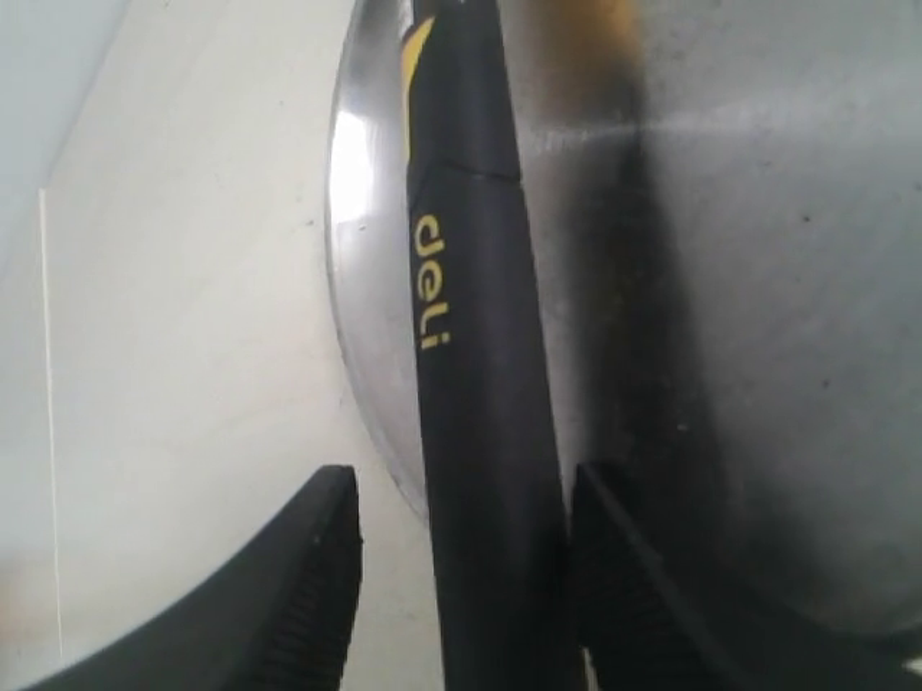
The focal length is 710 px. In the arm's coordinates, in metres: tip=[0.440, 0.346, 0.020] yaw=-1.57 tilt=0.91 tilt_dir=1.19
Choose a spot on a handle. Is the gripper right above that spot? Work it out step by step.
Handle: at (477, 360)
Going straight down, the gripper lands at: (468, 518)
Gap right in the picture ≈ 0.001 m
Gap up in the picture ≈ 0.027 m
Picture right, in the arm's axes = (cos(yaw), sin(yaw)) = (cos(-1.57), sin(-1.57)) = (0.001, -1.000)
Picture up, in the arm's axes = (-sin(yaw), cos(yaw)) = (1.000, 0.001)
Move = gap right × picture right + gap up × picture up = 0.001 × (0.001, -1.000) + 0.027 × (1.000, 0.001) = (0.027, -0.001) m
New position = tip + move = (0.440, 0.346) + (0.027, -0.001) = (0.467, 0.345) m
Distance to move = √(0.027² + (-0.001)²) = 0.027 m
Lined up (within 0.02 m)? 0.027 ≥ 0.02, so no
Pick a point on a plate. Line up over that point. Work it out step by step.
Plate: at (719, 288)
Going straight down, the gripper lands at: (468, 518)
Gap right in the picture ≈ 0.020 m
Gap up in the picture ≈ 0.040 m
Picture right, in the arm's axes = (cos(yaw), sin(yaw)) = (cos(-1.57), sin(-1.57)) = (0.001, -1.000)
Picture up, in the arm's axes = (-sin(yaw), cos(yaw)) = (1.000, 0.001)
Move = gap right × picture right + gap up × picture up = 0.020 × (0.001, -1.000) + 0.040 × (1.000, 0.001) = (0.040, -0.020) m
New position = tip + move = (0.440, 0.346) + (0.040, -0.020) = (0.480, 0.326) m
Distance to move = √(0.040² + (-0.020)²) = 0.045 m
Lined up already (within 0.02 m)? 0.045 ≥ 0.02, so no
